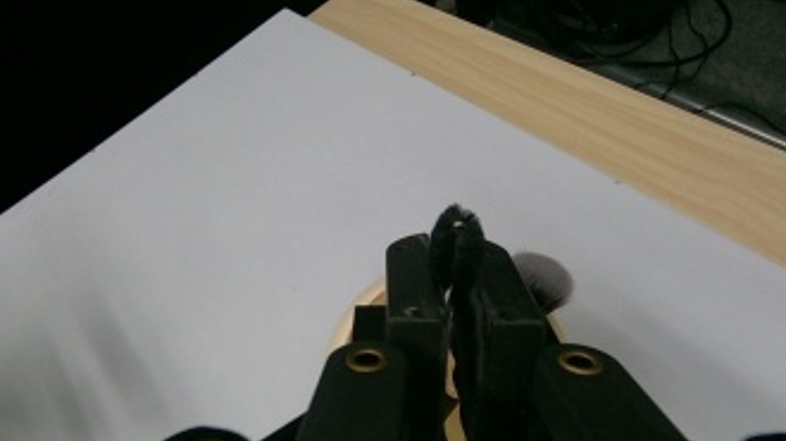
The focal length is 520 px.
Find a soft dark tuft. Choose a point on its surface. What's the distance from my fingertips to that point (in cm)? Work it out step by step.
Where the fingertips would meet: pixel (430, 268), depth ≈ 11.2 cm
Soft dark tuft: pixel (546, 277), depth ≈ 18.2 cm
Forward = object depth - fingertip depth = 18.2 - 11.2 = 7.0 cm
Right of the fingertips ≈ 4.6 cm
Down from the fingertips ≈ 0.7 cm
Straight-line distance = √(forward² + right² + down²) = √(7.0² + 4.6² + 0.7²) = 8.4 cm
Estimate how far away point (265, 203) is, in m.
0.407
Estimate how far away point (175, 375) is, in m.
0.343
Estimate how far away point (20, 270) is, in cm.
43.3
